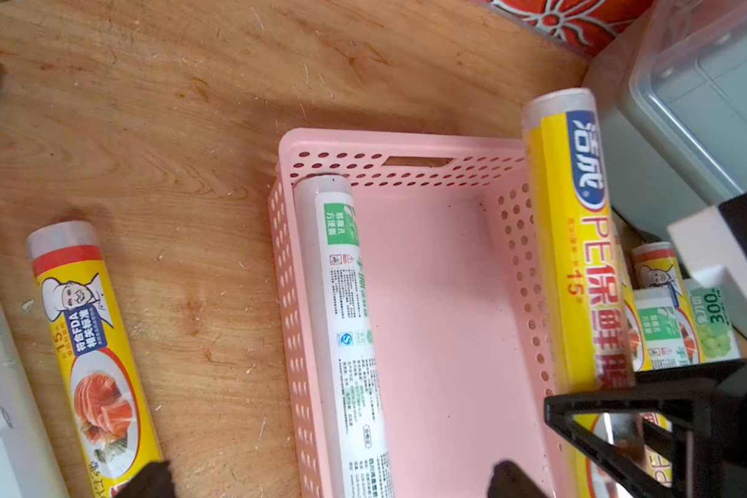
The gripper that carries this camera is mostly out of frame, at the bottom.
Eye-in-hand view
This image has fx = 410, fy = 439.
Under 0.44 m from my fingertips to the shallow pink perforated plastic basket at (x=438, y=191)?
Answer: yes
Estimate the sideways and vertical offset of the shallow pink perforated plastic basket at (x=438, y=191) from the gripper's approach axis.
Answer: right: 0.114 m, down: 0.048 m
